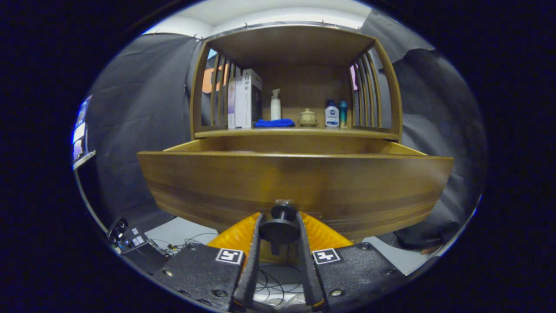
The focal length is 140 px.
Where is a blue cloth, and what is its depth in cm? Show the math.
Location: (280, 123)
Edge pixels: (255, 123), (294, 122)
Size in the image = √((294 - 255)² + (123 - 122)²) = 39 px
Physical size ≈ 14.2 cm
Depth = focal length · physical size / size in the image = 140 · 14.2 / 39 = 51.0 cm
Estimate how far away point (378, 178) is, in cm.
12.1
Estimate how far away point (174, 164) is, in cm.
13.1
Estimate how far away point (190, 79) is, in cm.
81.8
